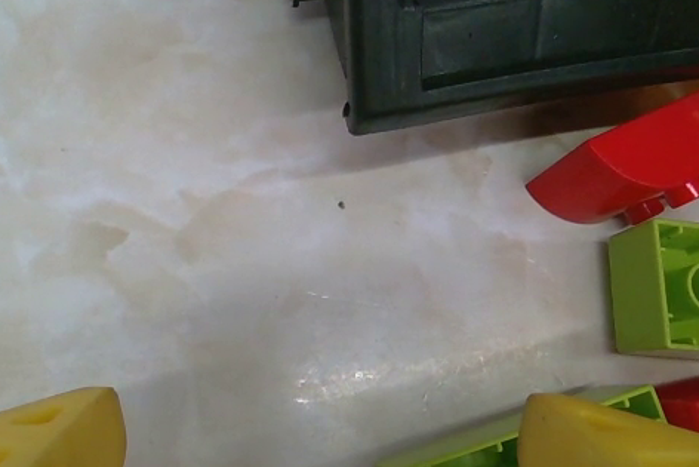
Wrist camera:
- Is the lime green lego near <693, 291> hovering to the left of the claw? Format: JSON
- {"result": false}
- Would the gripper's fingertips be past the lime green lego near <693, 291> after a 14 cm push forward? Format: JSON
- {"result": true}
